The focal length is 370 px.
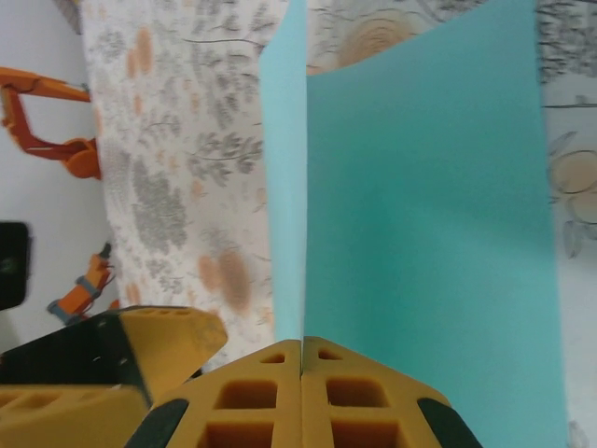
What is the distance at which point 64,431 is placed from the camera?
10.2 centimetres

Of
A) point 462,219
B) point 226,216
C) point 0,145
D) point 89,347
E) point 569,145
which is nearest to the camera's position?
point 569,145

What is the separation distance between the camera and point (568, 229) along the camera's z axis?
0.10 metres

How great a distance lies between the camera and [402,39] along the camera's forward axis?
0.13m

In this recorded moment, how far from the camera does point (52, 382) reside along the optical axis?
17.8 cm

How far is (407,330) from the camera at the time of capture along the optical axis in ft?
0.48

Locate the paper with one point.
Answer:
[429, 215]

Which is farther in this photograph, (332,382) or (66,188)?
(66,188)

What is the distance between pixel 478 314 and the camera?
0.12m

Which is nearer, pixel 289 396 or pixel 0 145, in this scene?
pixel 289 396

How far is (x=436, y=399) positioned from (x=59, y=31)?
664mm

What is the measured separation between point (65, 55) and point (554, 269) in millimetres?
648

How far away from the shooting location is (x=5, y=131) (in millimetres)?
499

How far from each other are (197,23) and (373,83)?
0.523ft

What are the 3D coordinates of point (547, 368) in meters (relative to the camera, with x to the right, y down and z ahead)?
(0.076, 0.044, 0.111)

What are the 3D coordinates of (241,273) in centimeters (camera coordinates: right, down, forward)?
(-4.0, 3.4, 25.0)

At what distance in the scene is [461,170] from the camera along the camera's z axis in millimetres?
121

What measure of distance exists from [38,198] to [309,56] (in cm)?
53.6
